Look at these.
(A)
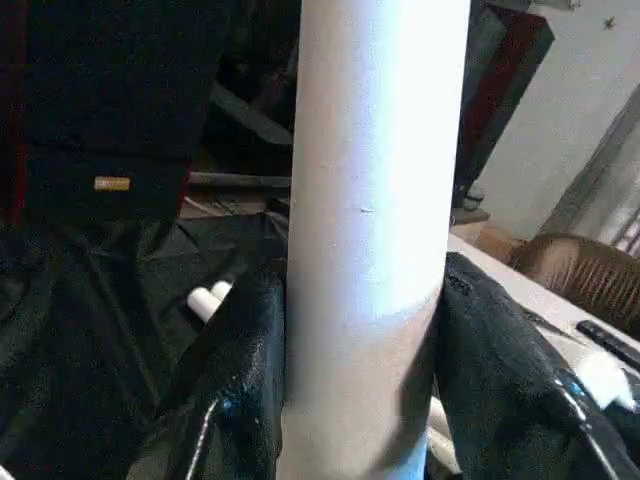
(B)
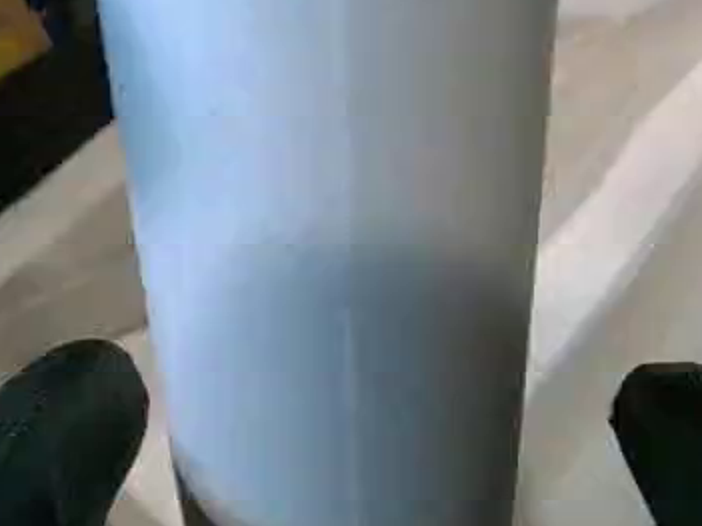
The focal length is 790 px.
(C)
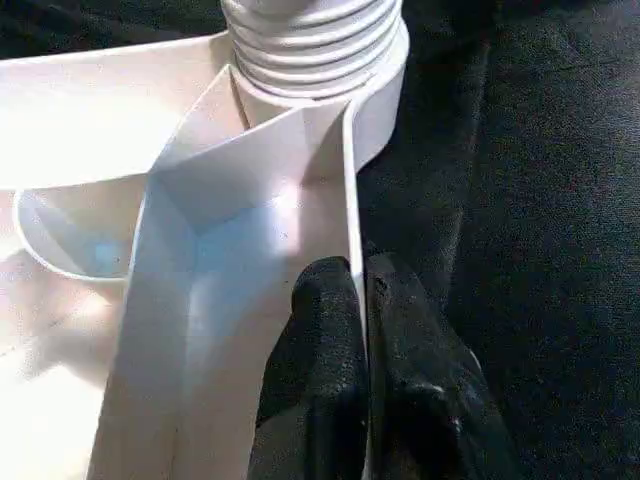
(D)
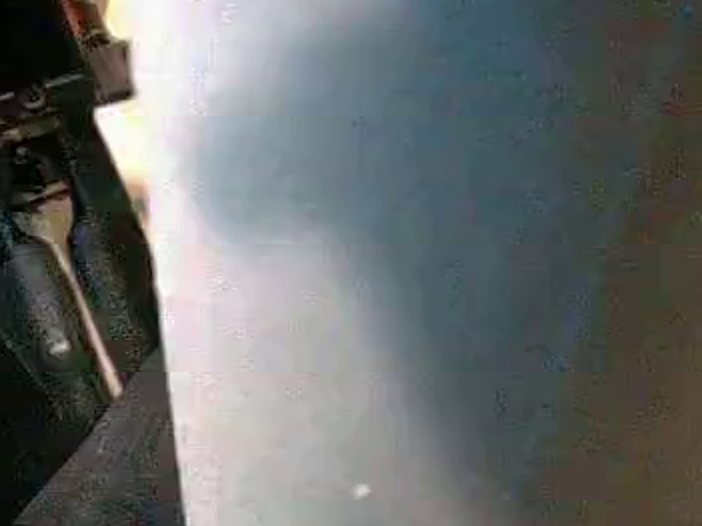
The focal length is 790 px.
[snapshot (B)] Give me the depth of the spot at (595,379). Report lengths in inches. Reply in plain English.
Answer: 10.7 in from the camera.
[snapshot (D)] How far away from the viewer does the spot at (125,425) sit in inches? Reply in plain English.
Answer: I'd say 3.3 in.
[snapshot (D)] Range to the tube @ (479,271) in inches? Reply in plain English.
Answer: 1.8 in from the camera.
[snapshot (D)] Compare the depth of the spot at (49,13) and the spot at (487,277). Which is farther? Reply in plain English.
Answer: Farther: the spot at (49,13)
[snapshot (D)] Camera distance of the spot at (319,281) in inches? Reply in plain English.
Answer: Somewhere near 1.9 in.
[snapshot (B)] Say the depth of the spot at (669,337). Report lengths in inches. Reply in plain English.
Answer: That's 10.8 in.
